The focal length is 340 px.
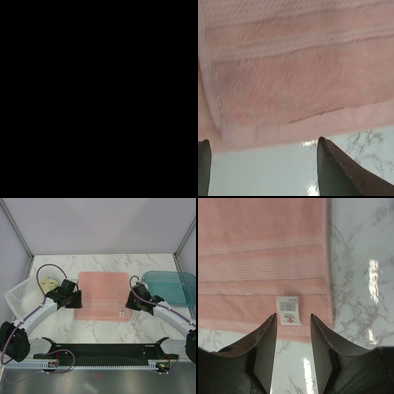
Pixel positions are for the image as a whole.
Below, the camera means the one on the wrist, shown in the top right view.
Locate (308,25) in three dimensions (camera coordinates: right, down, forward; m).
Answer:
(0.008, -0.048, 0.230)

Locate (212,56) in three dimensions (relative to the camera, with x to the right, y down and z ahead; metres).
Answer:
(-0.054, -0.027, 0.218)

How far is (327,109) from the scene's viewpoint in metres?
0.26

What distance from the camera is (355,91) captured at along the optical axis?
25.6cm

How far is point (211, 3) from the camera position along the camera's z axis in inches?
8.18

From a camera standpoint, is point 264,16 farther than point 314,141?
No

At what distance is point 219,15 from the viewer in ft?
0.69

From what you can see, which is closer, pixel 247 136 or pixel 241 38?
pixel 241 38

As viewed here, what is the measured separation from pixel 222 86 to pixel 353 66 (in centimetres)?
9.3

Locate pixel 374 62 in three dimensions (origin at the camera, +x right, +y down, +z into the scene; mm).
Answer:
(56, -25, 254)

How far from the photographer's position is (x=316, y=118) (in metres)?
0.26

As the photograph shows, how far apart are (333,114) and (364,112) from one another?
2.5 cm

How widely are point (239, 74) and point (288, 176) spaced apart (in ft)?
0.30

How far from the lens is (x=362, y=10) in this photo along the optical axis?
237mm

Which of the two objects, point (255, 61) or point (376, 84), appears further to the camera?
point (376, 84)

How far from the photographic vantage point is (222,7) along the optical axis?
0.690 ft

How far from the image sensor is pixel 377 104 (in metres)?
0.27

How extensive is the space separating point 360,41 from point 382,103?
53mm

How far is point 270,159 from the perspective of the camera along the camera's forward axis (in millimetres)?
258

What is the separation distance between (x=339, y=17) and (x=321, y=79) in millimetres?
44

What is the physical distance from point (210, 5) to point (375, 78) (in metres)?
0.13
